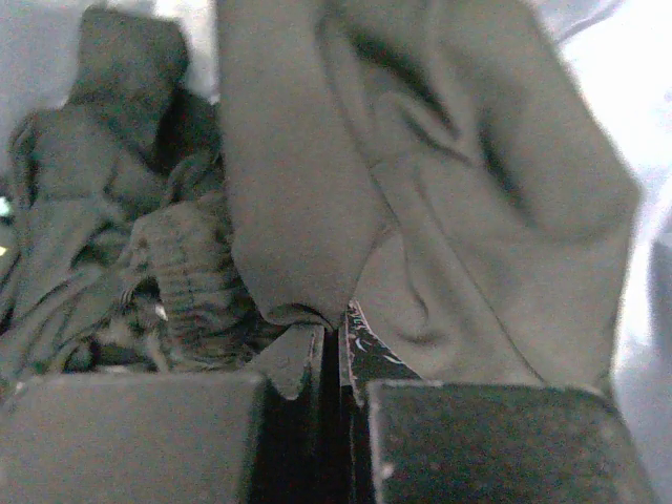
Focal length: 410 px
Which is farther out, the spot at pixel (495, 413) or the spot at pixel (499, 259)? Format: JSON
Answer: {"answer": "spot at pixel (499, 259)"}
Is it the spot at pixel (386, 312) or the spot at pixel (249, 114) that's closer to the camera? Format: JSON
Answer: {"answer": "spot at pixel (249, 114)"}
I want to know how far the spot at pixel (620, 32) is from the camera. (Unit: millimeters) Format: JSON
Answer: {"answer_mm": 180}
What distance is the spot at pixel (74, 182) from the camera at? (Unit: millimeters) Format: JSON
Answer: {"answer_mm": 185}
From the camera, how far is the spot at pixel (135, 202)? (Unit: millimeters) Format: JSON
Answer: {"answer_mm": 191}
